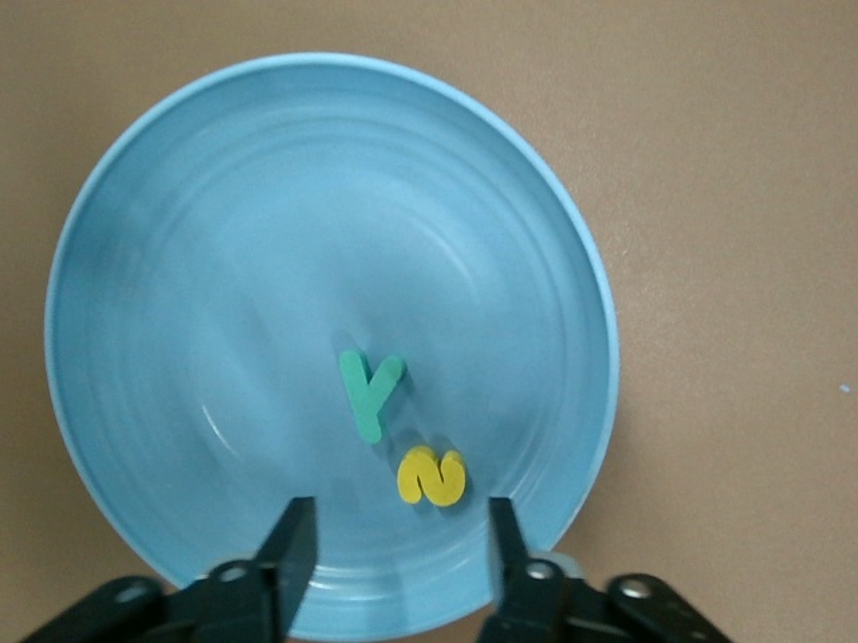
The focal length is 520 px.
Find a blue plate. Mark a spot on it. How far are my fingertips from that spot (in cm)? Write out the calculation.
Where the fingertips would meet: at (400, 523), depth ≈ 16.4 cm
Blue plate: at (268, 241), depth ≈ 18.7 cm
Ahead = object depth − fingertip depth = 18.7 − 16.4 = 2.3 cm
Right of the fingertips ≈ -4.9 cm
Down from the fingertips ≈ -9.3 cm
Straight-line distance = √(ahead² + right² + down²) = √(2.3² + (-4.9)² + (-9.3)²) = 10.8 cm
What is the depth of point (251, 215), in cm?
18.6
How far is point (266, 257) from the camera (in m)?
0.19
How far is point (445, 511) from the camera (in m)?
0.19
